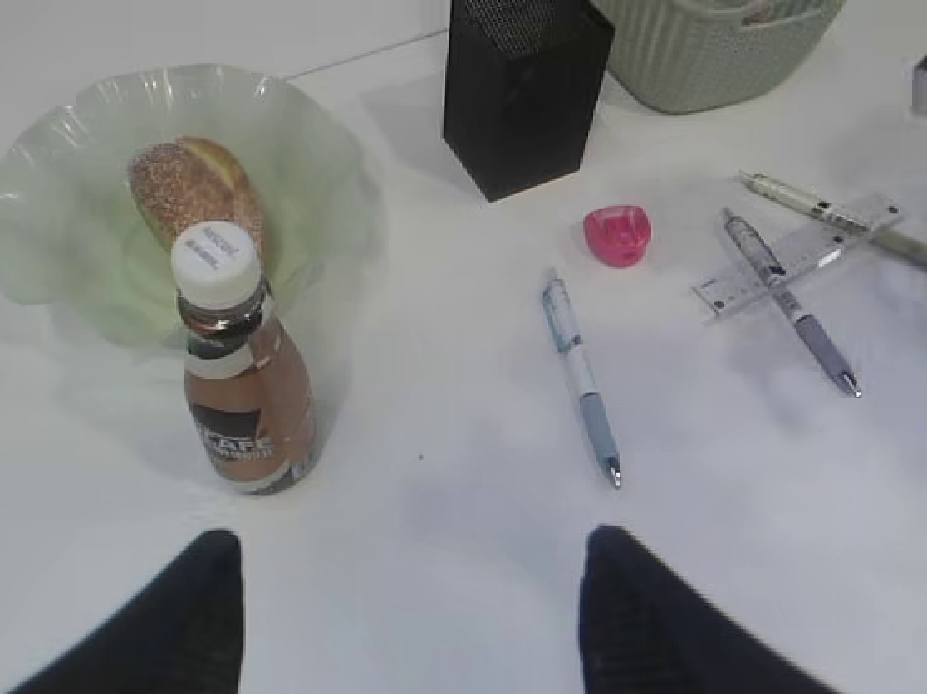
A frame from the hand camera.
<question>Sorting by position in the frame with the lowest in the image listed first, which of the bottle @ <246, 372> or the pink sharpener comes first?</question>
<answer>the bottle</answer>
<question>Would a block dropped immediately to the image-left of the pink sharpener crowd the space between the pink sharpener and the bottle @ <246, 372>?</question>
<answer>yes</answer>
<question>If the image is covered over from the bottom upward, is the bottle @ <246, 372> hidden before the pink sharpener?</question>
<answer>yes</answer>
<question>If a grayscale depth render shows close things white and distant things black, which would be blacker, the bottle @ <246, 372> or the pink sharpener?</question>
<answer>the pink sharpener</answer>
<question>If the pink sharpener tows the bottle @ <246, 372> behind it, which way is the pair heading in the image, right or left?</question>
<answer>right</answer>
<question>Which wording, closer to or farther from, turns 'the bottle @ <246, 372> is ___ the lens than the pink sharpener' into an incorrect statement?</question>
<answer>farther from</answer>
